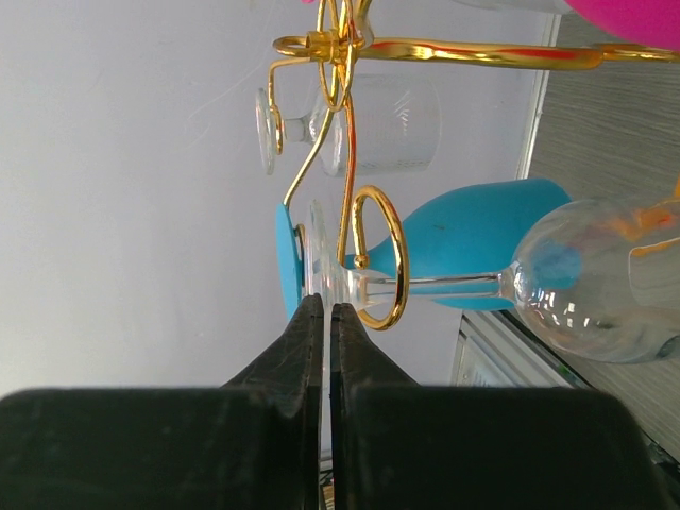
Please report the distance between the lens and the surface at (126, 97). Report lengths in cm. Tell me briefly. Maybe 48.3 cm.
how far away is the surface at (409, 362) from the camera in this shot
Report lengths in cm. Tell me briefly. The depth is 74.4 cm.
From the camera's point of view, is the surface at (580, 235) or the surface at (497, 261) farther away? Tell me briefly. the surface at (497, 261)
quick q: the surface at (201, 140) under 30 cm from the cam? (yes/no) no
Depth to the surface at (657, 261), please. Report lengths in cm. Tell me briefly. Maybe 15.7 cm.
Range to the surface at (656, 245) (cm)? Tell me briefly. 15.8 cm from the camera.
